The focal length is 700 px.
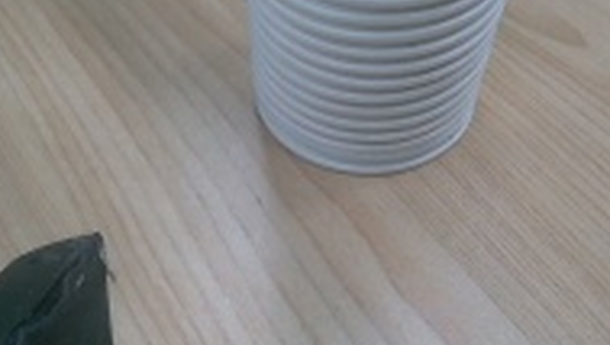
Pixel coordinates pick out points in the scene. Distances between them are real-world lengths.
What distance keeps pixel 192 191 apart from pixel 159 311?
0.132 ft

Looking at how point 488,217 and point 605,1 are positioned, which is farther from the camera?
point 605,1

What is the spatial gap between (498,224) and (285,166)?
2.62 inches

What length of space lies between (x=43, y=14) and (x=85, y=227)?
0.317 ft

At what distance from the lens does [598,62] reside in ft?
0.798

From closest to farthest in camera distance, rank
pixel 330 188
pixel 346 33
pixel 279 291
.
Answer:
pixel 346 33
pixel 279 291
pixel 330 188

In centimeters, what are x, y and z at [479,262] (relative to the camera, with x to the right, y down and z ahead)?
(5.0, 2.6, 19.8)

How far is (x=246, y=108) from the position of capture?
0.234 m

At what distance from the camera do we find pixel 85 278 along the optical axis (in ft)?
0.285

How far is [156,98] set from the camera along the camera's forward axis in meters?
0.237

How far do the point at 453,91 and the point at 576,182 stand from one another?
0.166 feet

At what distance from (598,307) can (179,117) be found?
14.0cm

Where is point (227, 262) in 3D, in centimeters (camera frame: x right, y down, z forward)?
(-2.2, 2.6, 19.9)

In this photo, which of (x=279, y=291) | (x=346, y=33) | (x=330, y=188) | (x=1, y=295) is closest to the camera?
(x=1, y=295)

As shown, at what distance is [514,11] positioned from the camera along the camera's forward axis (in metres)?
0.259

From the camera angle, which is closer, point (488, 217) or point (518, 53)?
point (488, 217)

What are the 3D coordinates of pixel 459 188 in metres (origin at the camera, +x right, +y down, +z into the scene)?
(0.047, 0.005, 0.213)

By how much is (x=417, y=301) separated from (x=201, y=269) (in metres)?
0.061

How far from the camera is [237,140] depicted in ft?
0.741

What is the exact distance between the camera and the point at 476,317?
0.616 feet

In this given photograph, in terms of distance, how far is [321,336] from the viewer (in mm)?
185

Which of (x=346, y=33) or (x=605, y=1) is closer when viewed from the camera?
(x=346, y=33)

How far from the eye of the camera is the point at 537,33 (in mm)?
252
